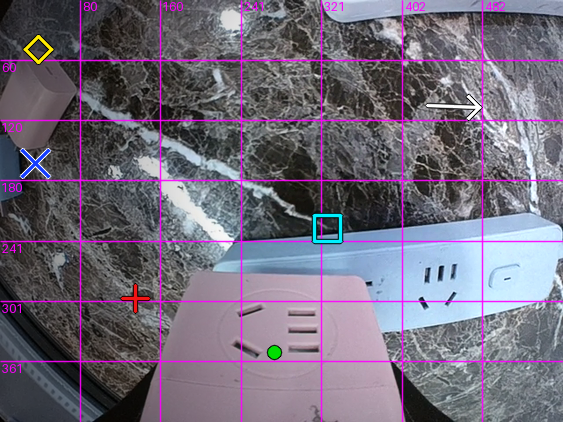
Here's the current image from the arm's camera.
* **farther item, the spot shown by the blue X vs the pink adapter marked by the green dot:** The spot shown by the blue X
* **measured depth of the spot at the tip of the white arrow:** 0.116 m
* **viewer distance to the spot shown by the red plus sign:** 0.174 m
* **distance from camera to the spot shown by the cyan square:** 0.144 m
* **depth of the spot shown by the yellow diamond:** 0.133 m
